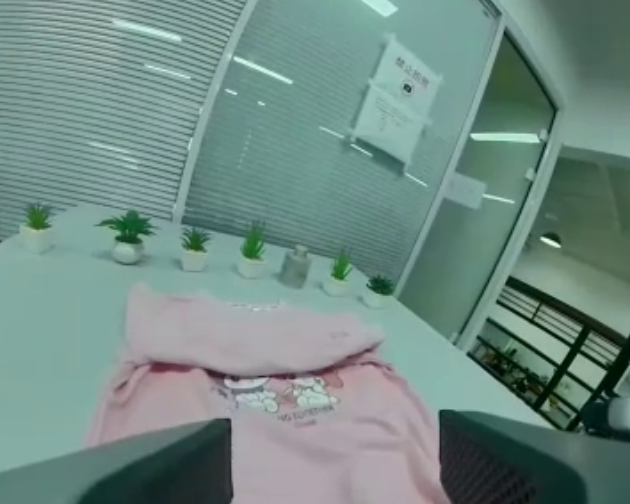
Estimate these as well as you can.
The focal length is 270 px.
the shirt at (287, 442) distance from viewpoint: 21.2 cm
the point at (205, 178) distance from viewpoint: 92.1 cm
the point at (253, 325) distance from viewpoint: 39.9 cm
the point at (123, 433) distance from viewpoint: 16.5 cm
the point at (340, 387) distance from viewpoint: 32.7 cm
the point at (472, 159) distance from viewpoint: 153.0 cm
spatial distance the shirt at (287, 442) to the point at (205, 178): 90.8 cm
